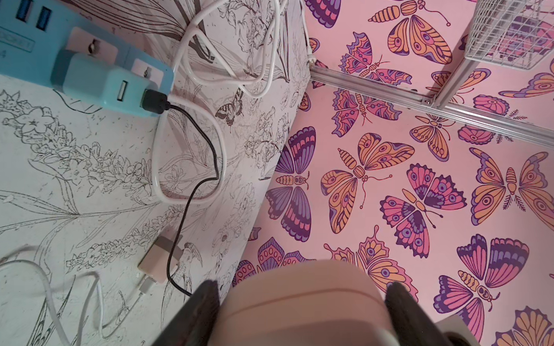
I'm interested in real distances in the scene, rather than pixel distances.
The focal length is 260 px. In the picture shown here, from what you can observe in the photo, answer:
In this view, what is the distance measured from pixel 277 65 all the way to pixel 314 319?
22.08 inches

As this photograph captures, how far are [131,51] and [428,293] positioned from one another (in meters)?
0.763

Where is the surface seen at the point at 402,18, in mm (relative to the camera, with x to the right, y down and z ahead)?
(285, -327, 543)

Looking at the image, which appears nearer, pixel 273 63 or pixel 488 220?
pixel 273 63

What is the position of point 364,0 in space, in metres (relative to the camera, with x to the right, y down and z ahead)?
(0.195, -0.359, 0.536)

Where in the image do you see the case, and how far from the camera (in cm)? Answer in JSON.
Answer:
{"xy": [305, 322], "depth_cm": 7.2}

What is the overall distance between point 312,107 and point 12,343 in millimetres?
763

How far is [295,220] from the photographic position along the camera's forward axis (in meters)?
0.783

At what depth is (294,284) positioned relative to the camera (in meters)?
0.081

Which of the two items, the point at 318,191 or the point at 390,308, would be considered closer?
the point at 390,308

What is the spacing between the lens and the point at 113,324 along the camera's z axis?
0.366 metres

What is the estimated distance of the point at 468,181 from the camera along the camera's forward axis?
0.688 m

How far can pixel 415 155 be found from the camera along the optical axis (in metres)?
0.738

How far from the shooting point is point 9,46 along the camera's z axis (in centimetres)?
15.5

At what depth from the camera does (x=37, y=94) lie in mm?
202

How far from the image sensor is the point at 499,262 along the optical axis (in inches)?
24.80

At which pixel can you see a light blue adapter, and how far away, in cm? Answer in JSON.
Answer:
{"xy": [100, 82], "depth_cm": 16.4}

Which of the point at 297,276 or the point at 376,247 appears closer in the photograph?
the point at 297,276

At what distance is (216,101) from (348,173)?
49.1cm
